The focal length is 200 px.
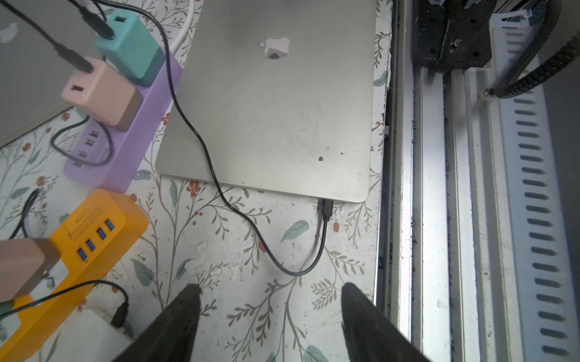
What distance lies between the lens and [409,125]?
20.4 centimetres

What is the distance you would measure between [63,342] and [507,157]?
1.434 feet

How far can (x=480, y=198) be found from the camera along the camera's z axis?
0.18 m

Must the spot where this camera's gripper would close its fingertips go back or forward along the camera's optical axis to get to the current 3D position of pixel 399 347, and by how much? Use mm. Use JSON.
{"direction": "back", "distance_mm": 34}

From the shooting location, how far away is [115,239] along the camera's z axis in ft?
0.59

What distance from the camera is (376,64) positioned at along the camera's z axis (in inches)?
8.80

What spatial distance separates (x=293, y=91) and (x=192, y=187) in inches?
5.51

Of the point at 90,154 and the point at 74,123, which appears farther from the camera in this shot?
the point at 74,123

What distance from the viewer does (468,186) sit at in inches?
7.24

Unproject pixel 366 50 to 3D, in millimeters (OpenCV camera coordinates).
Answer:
(96, -130, 217)

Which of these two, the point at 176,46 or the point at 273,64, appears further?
the point at 176,46

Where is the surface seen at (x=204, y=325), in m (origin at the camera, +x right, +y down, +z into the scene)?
(-0.063, 0.120, 0.178)

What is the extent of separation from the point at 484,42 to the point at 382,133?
0.443ft

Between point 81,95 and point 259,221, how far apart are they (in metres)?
0.18

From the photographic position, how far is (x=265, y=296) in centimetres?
17.9

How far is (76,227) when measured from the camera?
180 millimetres

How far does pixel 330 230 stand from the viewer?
18.7cm

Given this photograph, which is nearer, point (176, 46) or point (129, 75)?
point (129, 75)

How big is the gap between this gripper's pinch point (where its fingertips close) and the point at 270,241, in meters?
0.10

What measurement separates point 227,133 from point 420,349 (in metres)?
0.24

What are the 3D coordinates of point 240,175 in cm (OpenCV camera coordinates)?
(-3.5, -0.4, 19.6)

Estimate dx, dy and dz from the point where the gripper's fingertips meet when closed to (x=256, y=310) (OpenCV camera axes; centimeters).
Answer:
(-1.7, 5.7, 8.2)

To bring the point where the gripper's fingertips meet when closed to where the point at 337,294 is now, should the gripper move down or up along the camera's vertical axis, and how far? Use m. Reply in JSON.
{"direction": "down", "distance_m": 0.042}

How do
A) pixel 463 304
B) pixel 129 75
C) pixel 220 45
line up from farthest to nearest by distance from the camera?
pixel 220 45
pixel 129 75
pixel 463 304

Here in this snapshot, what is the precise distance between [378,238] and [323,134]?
0.10 meters

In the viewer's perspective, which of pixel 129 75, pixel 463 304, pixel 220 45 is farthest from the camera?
pixel 220 45

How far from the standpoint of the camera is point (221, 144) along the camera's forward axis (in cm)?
20.5
